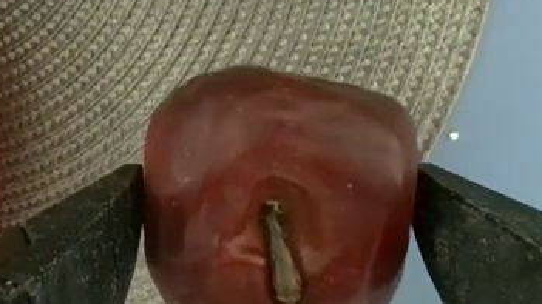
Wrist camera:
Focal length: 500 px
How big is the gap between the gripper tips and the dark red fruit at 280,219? 2.1 centimeters
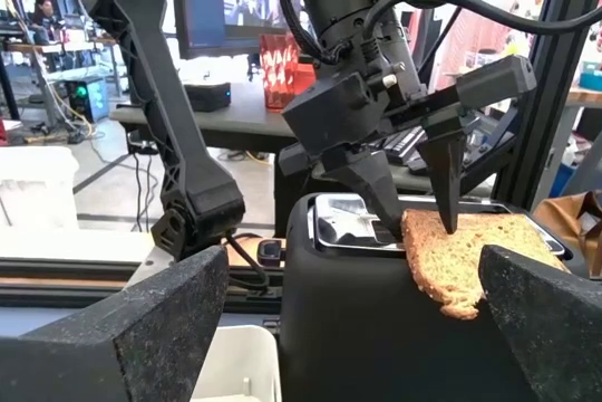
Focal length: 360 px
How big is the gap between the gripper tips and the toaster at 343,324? 16.5 centimeters
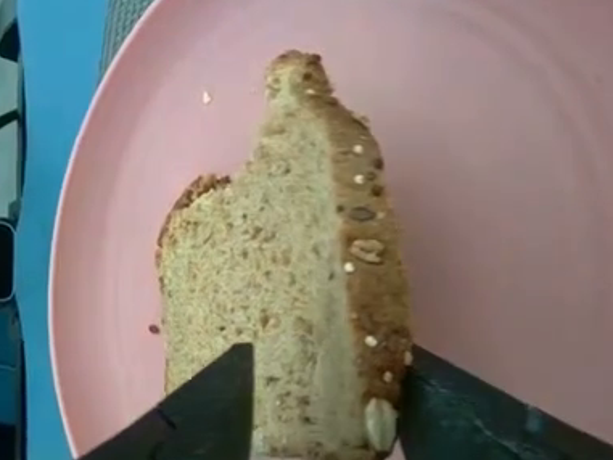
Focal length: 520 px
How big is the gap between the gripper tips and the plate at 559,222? 5.8 centimeters
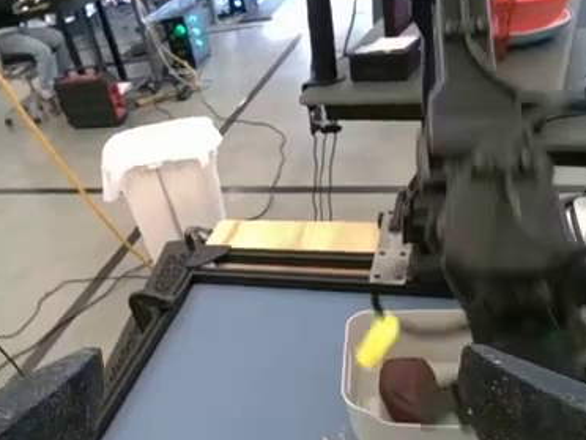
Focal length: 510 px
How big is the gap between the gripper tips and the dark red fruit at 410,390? 45.0 centimeters
